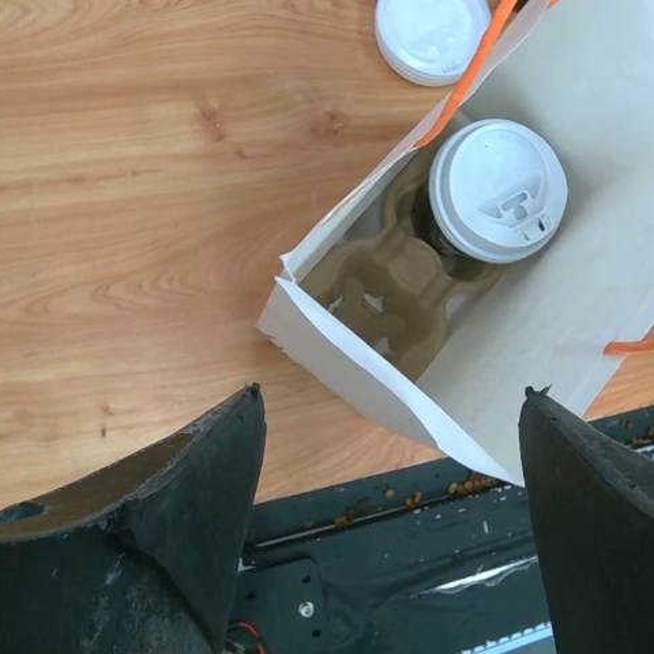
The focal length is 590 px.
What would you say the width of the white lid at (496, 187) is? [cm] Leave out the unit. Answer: 8.6
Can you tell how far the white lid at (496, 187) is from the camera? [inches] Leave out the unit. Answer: 14.1
